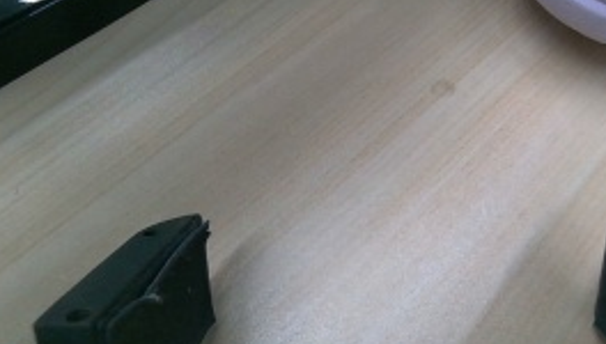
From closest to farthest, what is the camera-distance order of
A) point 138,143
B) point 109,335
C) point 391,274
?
point 109,335 < point 391,274 < point 138,143

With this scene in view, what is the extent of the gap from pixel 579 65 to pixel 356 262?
0.276ft

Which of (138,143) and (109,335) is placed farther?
(138,143)

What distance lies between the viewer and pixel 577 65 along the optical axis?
131 mm

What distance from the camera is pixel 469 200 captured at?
112 millimetres

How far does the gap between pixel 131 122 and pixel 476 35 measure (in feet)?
0.314

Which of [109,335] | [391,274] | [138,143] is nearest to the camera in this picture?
[109,335]

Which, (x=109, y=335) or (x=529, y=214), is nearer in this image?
(x=109, y=335)

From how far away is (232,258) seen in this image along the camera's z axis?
10.9cm

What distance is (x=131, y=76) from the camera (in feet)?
0.461

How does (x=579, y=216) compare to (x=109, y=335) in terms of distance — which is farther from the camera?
(x=579, y=216)

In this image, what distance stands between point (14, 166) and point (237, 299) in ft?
0.217

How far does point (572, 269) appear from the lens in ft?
0.329

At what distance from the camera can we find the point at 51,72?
0.144 metres

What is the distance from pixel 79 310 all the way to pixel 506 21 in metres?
0.131

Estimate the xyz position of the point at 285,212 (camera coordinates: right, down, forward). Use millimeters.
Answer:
(-4, 9, 114)

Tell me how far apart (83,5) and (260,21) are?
0.155ft

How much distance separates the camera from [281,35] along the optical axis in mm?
145

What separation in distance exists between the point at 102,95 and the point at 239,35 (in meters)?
0.040

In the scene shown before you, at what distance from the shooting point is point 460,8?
0.146 m

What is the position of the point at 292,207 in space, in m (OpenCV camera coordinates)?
(-0.002, 0.008, 0.115)

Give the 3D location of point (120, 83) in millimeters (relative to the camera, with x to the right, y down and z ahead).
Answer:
(-48, -23, 139)

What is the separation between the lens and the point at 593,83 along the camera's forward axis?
0.417ft
